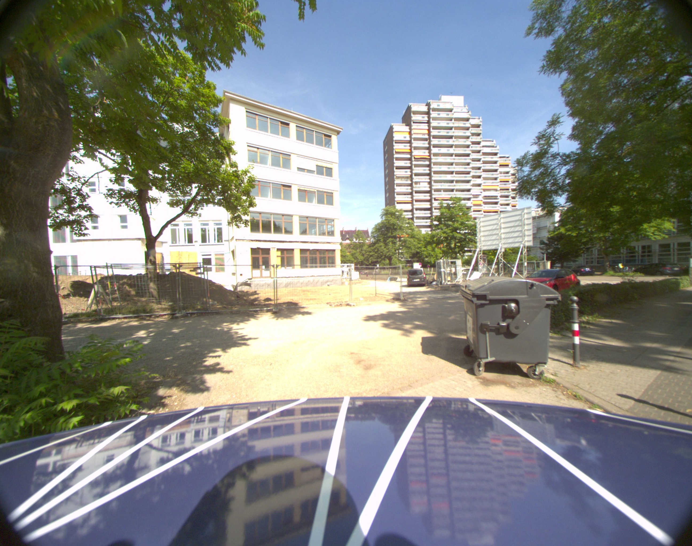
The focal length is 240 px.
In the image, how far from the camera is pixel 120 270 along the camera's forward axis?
8422 millimetres

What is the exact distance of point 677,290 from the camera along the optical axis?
13.0 metres

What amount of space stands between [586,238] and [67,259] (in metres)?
66.2

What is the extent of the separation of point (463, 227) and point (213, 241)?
32.3 meters

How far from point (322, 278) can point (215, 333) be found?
24839 millimetres

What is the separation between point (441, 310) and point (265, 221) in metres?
29.7

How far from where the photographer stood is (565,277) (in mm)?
13542

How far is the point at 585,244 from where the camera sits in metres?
36.0

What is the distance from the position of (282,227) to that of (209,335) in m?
30.0

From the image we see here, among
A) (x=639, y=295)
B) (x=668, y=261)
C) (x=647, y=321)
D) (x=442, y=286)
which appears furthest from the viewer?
(x=668, y=261)

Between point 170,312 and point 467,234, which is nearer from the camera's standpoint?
point 170,312

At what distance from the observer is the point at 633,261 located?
3772 cm

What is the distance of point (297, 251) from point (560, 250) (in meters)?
40.2

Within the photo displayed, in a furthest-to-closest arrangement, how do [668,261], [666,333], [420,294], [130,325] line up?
[668,261] → [420,294] → [130,325] → [666,333]

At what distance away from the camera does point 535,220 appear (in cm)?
5177

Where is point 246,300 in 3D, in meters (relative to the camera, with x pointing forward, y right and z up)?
(16.01, -6.68, -1.65)

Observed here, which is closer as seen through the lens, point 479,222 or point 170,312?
point 170,312

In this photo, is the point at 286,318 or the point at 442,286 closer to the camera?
the point at 286,318

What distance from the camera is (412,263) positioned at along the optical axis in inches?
3096

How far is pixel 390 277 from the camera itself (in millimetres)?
37858

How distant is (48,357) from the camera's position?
8.15 ft

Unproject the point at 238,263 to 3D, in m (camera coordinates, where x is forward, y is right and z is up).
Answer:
(26.78, -11.96, 1.37)

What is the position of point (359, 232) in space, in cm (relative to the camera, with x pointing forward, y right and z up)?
(5270, 267, 937)
